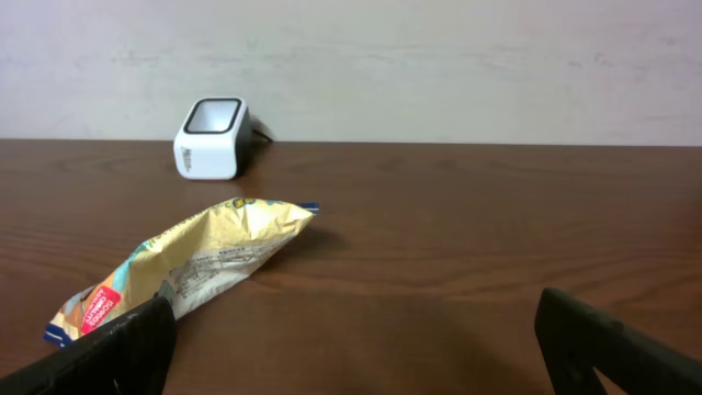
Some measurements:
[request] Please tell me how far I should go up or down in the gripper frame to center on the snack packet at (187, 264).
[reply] Go 95 millimetres down.
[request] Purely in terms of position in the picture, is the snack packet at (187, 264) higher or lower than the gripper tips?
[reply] In the picture, the snack packet at (187, 264) appears higher than the gripper tips.
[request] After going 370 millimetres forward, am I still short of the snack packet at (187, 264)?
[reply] no
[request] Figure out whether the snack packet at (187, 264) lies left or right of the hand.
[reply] I'd say left.
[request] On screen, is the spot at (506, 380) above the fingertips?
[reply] No.
